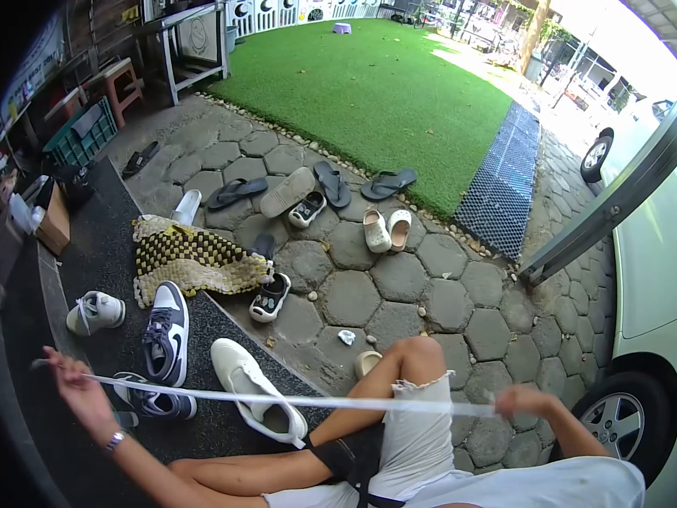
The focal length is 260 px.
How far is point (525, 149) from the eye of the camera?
59.20 inches

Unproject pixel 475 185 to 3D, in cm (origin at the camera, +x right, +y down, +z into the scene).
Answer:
(67.3, -34.8, 113.8)

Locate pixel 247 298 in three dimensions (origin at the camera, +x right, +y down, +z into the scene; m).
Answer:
(-0.286, 0.136, 0.772)

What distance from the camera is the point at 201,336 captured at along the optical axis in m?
0.59

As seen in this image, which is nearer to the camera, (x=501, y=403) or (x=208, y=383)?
(x=501, y=403)

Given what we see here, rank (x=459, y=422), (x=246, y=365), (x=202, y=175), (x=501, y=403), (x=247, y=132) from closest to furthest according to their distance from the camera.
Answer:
(x=501, y=403) → (x=246, y=365) → (x=459, y=422) → (x=202, y=175) → (x=247, y=132)

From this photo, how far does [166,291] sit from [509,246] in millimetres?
1299

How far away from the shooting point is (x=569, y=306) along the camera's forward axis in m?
0.89

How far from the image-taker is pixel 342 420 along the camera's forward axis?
46.0 centimetres

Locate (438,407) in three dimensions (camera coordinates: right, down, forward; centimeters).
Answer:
(19.1, 30.7, 42.7)

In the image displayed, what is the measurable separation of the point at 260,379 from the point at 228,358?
98 millimetres

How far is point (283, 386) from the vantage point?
21.96 inches

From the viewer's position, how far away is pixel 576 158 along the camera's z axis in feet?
5.83

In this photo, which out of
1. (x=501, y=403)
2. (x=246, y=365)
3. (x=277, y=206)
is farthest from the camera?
(x=277, y=206)

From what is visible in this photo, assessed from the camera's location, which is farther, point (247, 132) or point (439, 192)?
point (247, 132)

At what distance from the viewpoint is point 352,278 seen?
2.895 ft

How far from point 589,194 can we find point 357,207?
7.179 ft

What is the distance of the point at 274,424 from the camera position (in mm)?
470

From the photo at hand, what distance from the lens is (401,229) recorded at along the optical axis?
3.092ft

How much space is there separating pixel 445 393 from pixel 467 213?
827mm

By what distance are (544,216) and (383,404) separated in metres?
1.45

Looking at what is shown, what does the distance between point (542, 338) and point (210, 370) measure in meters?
1.21

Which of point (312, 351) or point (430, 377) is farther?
point (312, 351)
